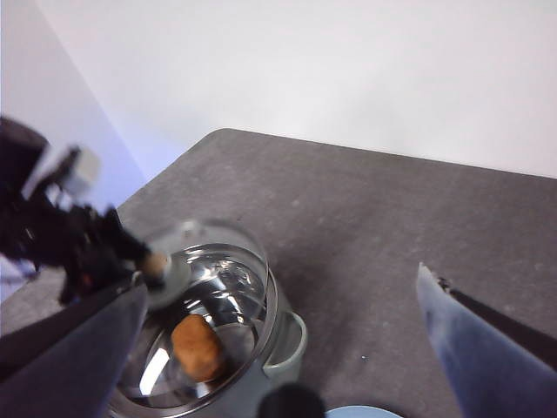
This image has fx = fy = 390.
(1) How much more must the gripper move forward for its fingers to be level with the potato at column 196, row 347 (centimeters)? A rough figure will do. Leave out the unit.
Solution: 26
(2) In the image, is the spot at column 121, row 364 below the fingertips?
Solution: yes
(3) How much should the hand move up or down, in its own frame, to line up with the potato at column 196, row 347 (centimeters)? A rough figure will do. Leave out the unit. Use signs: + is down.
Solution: 25
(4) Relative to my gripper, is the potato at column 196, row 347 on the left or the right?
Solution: left
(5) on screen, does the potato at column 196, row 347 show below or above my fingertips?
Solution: below
